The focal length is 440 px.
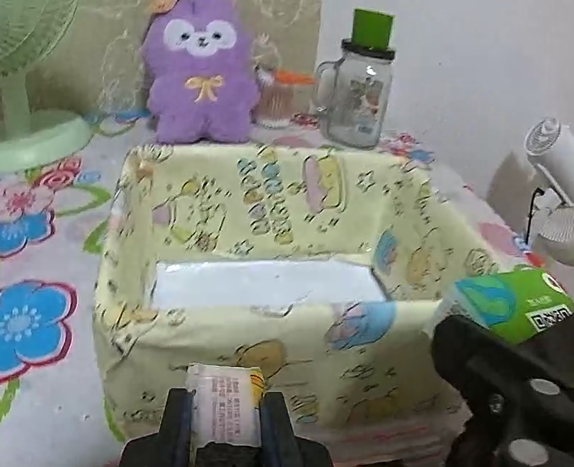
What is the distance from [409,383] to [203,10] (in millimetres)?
510

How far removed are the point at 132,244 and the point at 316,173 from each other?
135mm

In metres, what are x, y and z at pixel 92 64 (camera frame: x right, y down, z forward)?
(-0.267, -0.251, 0.548)

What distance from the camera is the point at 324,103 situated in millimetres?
590

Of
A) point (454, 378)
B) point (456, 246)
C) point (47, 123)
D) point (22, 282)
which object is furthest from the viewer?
point (47, 123)

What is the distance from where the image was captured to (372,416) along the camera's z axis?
0.687ft

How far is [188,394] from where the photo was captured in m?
0.110

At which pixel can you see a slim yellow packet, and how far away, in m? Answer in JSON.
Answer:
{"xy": [222, 404], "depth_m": 0.111}

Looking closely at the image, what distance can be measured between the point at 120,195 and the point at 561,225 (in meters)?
0.779

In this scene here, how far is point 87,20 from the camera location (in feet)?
1.673

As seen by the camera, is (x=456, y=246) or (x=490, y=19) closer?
(x=456, y=246)

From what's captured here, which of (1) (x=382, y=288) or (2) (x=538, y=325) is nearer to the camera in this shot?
(2) (x=538, y=325)

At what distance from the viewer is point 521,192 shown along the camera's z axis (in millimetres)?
894

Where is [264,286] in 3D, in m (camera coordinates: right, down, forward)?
(-0.015, 0.036, 0.297)

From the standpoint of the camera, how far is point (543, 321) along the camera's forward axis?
11.2 centimetres

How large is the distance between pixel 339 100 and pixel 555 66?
558mm

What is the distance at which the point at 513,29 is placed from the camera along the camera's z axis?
2.207 ft

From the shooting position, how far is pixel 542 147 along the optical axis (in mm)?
663
